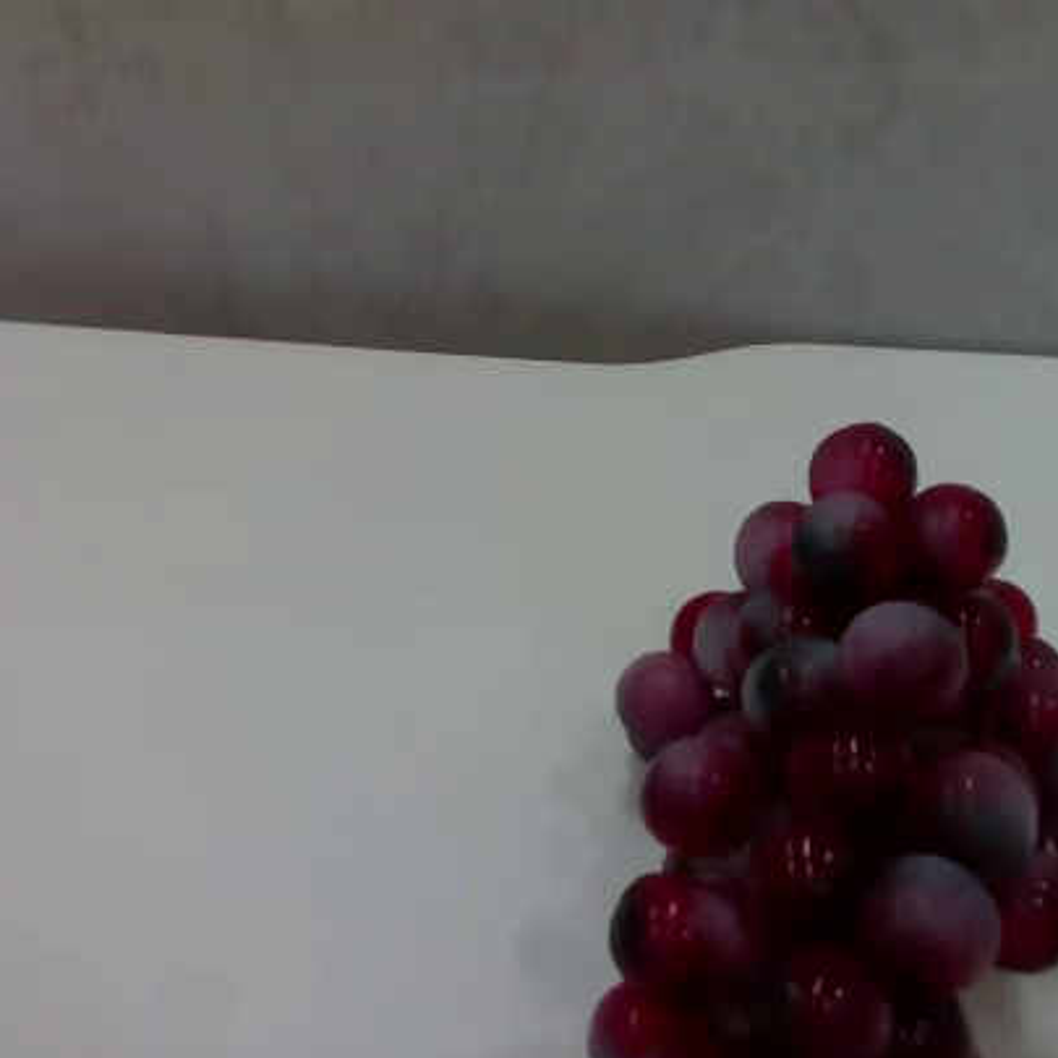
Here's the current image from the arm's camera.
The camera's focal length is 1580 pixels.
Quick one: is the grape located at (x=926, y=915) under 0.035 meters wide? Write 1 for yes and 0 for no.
1
